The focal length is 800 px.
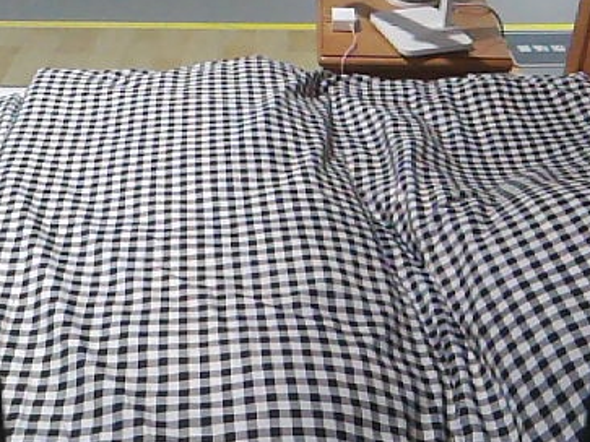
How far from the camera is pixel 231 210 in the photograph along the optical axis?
3.465 feet

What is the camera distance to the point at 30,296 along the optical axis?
3.044 ft

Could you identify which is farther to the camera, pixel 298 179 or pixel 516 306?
pixel 298 179

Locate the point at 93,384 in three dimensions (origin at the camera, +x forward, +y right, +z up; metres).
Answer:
(0.813, -0.202, -0.165)

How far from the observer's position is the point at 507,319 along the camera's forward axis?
861 mm

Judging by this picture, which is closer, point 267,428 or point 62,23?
point 267,428

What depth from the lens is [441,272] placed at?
98.6cm

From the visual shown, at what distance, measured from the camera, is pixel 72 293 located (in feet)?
3.064

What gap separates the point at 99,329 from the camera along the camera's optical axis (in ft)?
2.885

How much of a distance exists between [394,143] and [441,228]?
270 millimetres

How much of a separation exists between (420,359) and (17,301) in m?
0.465

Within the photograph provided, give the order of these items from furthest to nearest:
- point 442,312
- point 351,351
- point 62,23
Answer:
point 62,23
point 442,312
point 351,351

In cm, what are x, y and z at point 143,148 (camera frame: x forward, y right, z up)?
(119.7, -22.4, 10.8)

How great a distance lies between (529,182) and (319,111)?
40.1 cm

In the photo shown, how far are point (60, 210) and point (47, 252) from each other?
0.105 m

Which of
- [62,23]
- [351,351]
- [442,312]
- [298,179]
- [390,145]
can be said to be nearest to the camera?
[351,351]

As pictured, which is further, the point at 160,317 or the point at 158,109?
the point at 158,109

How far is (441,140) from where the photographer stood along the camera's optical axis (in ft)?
4.302

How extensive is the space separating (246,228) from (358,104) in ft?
1.510

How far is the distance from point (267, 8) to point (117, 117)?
6.882ft

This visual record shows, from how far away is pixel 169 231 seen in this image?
40.38 inches

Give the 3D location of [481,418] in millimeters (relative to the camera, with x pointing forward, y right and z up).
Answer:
(831, 193, -204)

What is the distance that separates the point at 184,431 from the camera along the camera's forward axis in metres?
0.756
